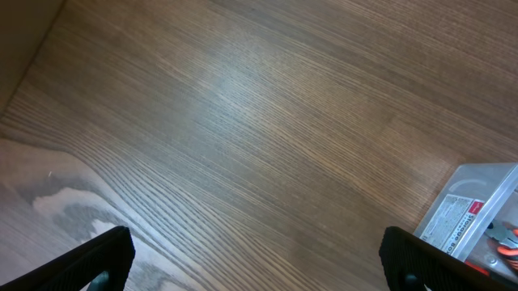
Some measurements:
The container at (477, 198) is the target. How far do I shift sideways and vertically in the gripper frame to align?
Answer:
0.193 meters to the right, 0.070 meters down
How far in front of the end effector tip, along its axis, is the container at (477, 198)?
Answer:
0.116 meters
